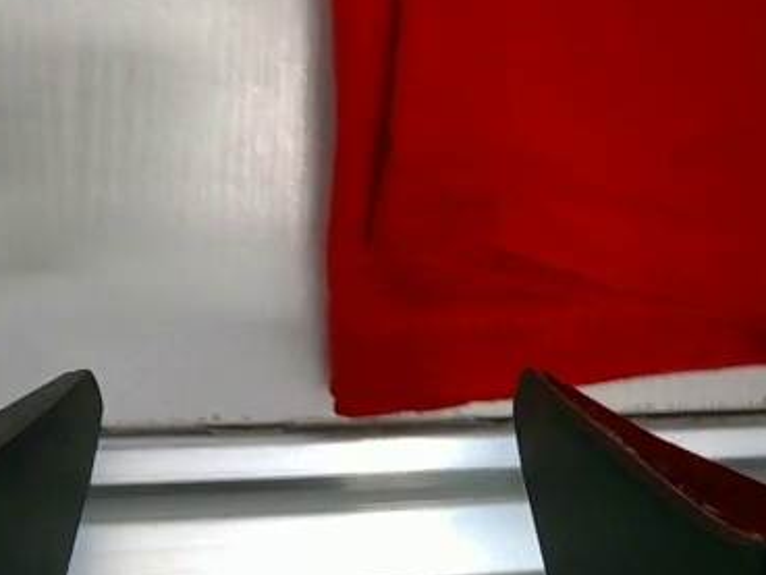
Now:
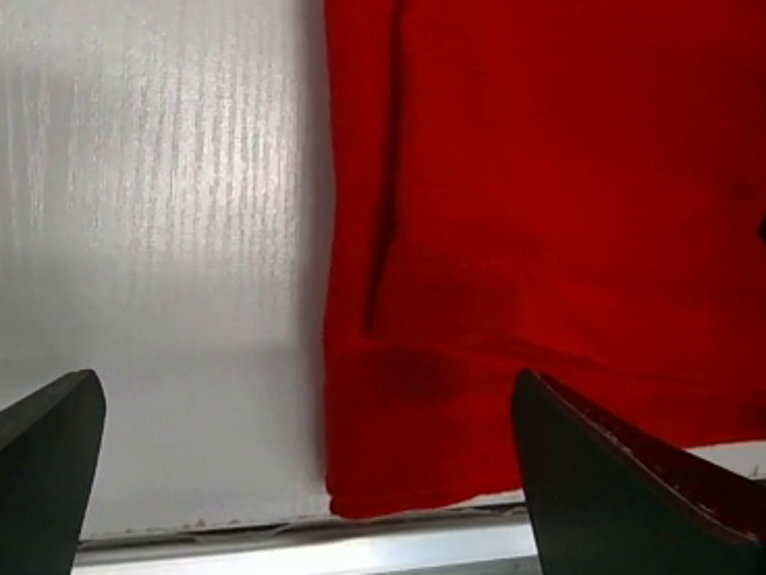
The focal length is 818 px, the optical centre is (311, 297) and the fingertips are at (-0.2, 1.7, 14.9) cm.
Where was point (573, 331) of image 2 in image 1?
[569, 250]
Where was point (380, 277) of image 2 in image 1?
[378, 194]
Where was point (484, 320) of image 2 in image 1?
[477, 235]
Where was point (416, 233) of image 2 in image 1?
[411, 153]
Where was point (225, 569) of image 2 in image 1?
[240, 461]
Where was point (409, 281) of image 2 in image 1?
[403, 196]
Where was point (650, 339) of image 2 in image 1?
[648, 261]
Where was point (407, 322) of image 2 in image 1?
[404, 237]
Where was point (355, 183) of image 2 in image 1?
[354, 107]
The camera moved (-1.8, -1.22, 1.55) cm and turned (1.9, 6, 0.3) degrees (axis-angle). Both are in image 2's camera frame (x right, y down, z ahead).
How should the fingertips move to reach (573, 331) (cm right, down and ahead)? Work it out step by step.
Same point in image 1: (569, 250)
Lens distortion: small
With the camera's turn undone = (569, 250) rotated by (-1.9, -6, -0.3) degrees = (477, 277)
Shift in x = 477 − 573 = -96 px
Pixels from centre = 477 − 311 = 166 px
Depth = (focal length × move right − pixels from centre × move ahead) ÷ shift = (818 × (-1.8) − 166 × 1.55) ÷ (-96) = (-1472.4 − 257.3) ÷ (-96) = -1729.7 ÷ (-96) = 18.0 cm
Right of the camera = (x − centre x) × depth ÷ focal length = (573 − 311) × 18.0 ÷ 818 = 5.8 cm
Down from the camera = (y − centre y) × depth ÷ focal length = (331 − 297) × 18.0 ÷ 818 = 0.7 cm
Offset = (right, down, depth) − fingertips = (5.8, 0.7, 18.0) − (-0.2, 1.7, 14.9) = (6.0, -1.0, 3.1) cm
Would closing now pinch that exact spot? no
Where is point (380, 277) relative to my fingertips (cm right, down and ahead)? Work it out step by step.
Same point in image 1: (378, 194)
Lens distortion: small
With the camera's turn undone = (378, 194) rotated by (-1.9, -6, -0.3) degrees = (292, 222)
Shift in x = 292 − 380 = -88 px
Pixels from centre = 292 − 311 = -19 px
Depth = (focal length × move right − pixels from centre × move ahead) ÷ shift = (818 × (-1.8) − (-19) × 1.55) ÷ (-88) = (-1472.4 − (-29.45)) ÷ (-88) = -1442.95 ÷ (-88) = 16.4 cm
Right of the camera = (x − centre x) × depth ÷ focal length = (380 − 311) × 16.4 ÷ 818 = 1.4 cm
Down from the camera = (y − centre y) × depth ÷ focal length = (277 − 297) × 16.4 ÷ 818 = -0.4 cm
Offset = (right, down, depth) − fingertips = (1.4, -0.4, 16.4) − (-0.2, 1.7, 14.9) = (1.6, -2.1, 1.5) cm
Would closing now pinch that exact spot? no
